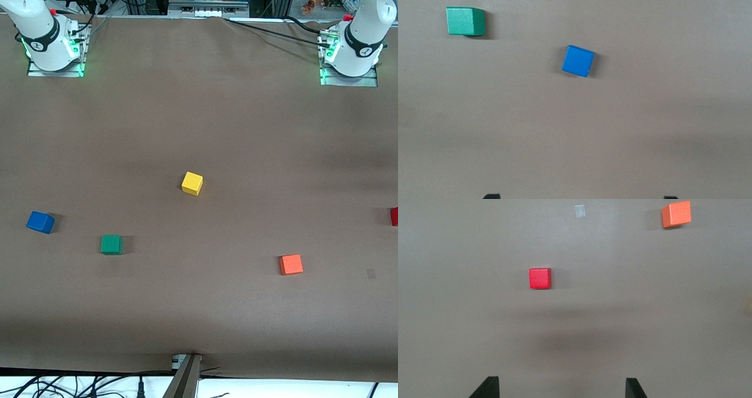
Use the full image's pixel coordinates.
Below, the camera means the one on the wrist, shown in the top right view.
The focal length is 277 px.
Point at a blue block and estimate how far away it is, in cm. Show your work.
Position in the image: (579, 61)
Edges: (573, 74), (582, 47)
Size in pixels = sqrt((582 - 573)**2 + (74 - 47)**2) = 28 px
True size ~ 5.3 cm
Distance from the camera = focal length * true size / size in pixels = 277 * 5.3 / 28 = 52.4 cm
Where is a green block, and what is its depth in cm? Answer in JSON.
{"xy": [465, 21], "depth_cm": 50.0}
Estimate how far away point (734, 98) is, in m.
0.588
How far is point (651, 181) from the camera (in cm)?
62.9
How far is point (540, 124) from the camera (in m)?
0.598
